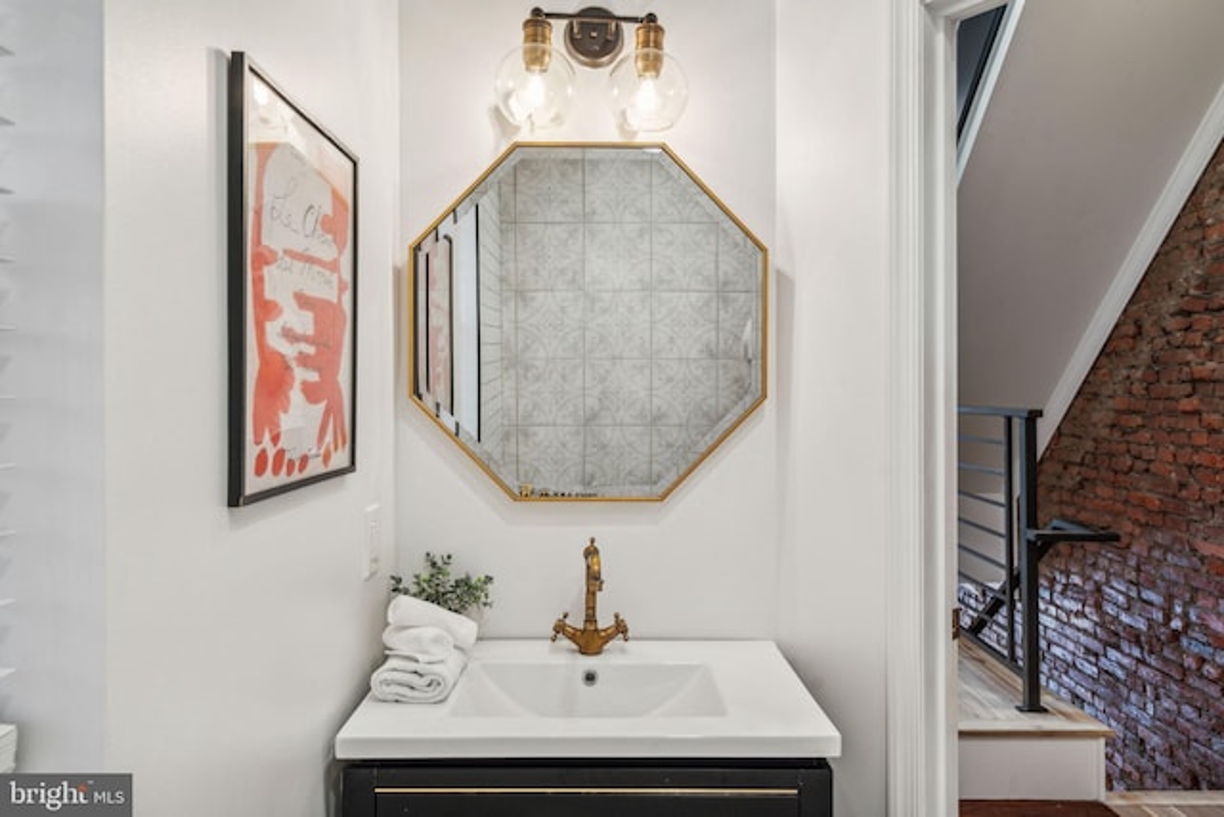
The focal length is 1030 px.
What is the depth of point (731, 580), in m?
1.634
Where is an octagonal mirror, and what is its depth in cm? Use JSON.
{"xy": [590, 320], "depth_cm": 162.2}
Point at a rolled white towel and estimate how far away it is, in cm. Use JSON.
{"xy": [417, 680], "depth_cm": 137.8}
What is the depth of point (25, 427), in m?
0.848
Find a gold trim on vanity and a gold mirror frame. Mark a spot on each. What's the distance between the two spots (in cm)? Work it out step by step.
Gold trim on vanity: pixel (586, 791), depth: about 126.9 cm
Gold mirror frame: pixel (469, 341), depth: about 161.8 cm
Gap in the image plane: about 60.7 cm
Depth gap = 161.8 - 126.9 = 34.9 cm
Distance = sqrt(gap in the image plane^2 + depth gap^2) = sqrt(60.7^2 + 34.9^2) = 70.0 cm
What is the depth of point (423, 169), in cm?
162.6
